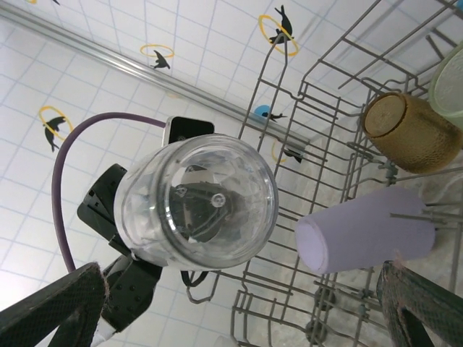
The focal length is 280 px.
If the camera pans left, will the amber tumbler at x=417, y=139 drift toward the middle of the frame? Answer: no
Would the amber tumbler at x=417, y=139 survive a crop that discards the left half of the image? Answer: yes
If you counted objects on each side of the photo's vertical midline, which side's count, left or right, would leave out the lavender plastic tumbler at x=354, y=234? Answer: left
